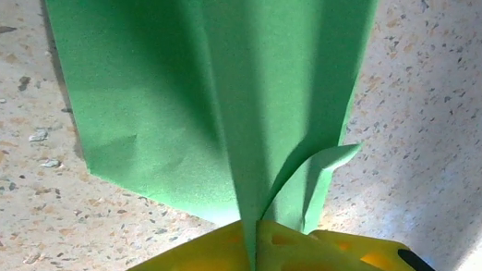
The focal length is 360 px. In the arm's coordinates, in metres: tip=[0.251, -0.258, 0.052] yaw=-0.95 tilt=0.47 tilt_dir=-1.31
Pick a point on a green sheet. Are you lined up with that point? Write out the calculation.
Green sheet: pixel (211, 9)
Spot straight below the gripper: (206, 147)
Error right in the image ≈ 0.005 m
Error up in the image ≈ 0.047 m
Image right, in the arm's axes = (cos(yaw), sin(yaw)) = (cos(-0.95), sin(-0.95)) = (0.582, -0.813)
Image up, in the arm's axes = (-sin(yaw), cos(yaw)) = (0.813, 0.582)
Move = error right × image right + error up × image up = 0.005 × (0.582, -0.813) + 0.047 × (0.813, 0.582) = (0.041, 0.023) m
Goal = tip + move = (0.251, -0.258) + (0.041, 0.023) = (0.292, -0.235) m
Distance to move = √(0.041² + 0.023²) = 0.047 m
Lined up (within 0.02 m)? 0.047 ≥ 0.02, so no
